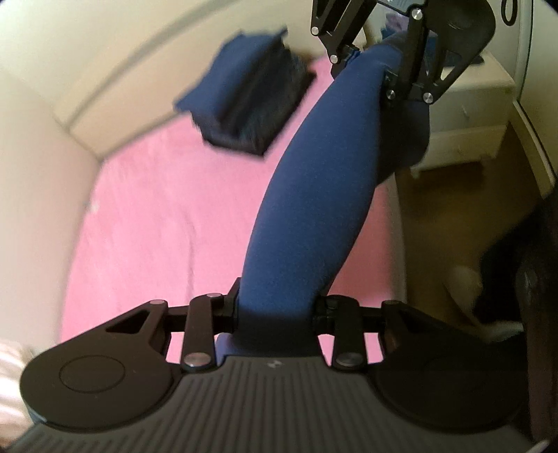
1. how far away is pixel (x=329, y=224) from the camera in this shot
Maybe 10.5 cm.
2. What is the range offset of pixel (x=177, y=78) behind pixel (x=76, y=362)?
By about 77.2 cm.
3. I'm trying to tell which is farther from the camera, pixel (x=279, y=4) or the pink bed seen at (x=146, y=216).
I'd go with the pink bed seen at (x=146, y=216).
